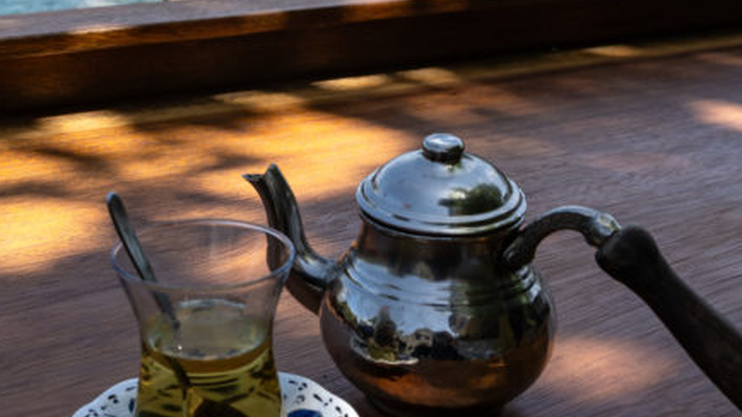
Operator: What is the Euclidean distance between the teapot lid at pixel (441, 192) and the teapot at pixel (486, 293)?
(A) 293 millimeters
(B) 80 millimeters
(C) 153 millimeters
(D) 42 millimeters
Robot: (D)
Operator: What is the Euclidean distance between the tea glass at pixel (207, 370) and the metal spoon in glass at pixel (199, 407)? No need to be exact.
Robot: 13 millimeters.
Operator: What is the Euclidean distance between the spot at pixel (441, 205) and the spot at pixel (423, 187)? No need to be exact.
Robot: 11 millimeters.
